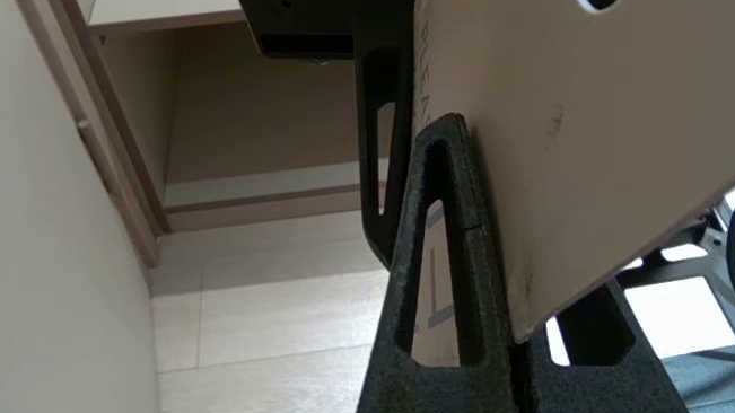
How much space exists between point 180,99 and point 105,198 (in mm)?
382

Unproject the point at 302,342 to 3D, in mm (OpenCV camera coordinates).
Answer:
(-92, 194, 1066)

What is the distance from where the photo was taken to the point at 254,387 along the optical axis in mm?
1027

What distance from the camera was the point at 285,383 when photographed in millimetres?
1030

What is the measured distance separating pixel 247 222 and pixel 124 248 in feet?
0.751

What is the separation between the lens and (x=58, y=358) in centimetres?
72.9

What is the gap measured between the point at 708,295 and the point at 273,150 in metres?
0.858

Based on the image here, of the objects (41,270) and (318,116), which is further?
(318,116)

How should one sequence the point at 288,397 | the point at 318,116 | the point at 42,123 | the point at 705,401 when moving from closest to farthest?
the point at 705,401 → the point at 42,123 → the point at 288,397 → the point at 318,116

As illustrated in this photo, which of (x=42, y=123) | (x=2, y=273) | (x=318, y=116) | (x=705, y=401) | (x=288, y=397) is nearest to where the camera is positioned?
(x=705, y=401)

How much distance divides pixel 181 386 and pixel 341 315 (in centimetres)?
24.1

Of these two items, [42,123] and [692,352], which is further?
[42,123]

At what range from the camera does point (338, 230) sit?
3.873 feet

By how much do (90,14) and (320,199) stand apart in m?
0.449

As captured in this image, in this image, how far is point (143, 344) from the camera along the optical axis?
1017 mm

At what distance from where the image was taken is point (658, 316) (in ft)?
1.570

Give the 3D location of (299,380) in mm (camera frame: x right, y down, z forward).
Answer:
(-92, 240, 1031)

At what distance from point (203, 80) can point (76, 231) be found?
558mm

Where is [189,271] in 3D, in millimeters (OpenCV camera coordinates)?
(-270, 98, 1144)

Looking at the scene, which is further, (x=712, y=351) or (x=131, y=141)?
(x=131, y=141)

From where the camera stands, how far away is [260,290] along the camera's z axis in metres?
1.120

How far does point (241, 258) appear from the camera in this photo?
1.154m

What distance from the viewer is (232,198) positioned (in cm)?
117.0
